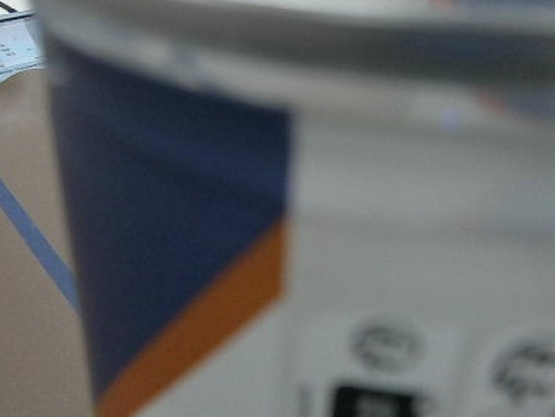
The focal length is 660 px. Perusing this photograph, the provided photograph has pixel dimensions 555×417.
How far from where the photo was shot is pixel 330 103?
0.09m

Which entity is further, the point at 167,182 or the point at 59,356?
the point at 59,356

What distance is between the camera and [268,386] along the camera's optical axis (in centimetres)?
10.0

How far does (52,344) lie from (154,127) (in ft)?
0.75

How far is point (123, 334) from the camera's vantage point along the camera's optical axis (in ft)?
0.37

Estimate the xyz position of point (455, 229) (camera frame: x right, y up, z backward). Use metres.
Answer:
(0.025, -0.003, -0.094)

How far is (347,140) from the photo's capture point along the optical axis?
0.300ft

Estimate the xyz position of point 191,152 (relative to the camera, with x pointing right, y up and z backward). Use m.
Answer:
(-0.012, 0.008, -0.096)

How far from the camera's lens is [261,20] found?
9.2 centimetres

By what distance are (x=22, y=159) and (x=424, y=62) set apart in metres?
0.39

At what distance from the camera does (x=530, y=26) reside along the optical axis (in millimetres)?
94

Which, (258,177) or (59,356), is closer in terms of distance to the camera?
(258,177)

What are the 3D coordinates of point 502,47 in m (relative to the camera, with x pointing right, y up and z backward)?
(0.032, 0.023, -0.094)

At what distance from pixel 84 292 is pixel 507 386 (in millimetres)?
74

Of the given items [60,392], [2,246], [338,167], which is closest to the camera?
[338,167]

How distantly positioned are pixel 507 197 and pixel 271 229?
0.110 ft

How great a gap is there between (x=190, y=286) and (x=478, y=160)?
4.6cm

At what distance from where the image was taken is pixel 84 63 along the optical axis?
107 millimetres

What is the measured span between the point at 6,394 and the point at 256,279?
0.22 meters

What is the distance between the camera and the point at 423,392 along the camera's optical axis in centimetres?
9.9

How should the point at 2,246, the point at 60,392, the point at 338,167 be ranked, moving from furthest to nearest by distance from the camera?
the point at 2,246 → the point at 60,392 → the point at 338,167

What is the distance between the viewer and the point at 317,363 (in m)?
0.10
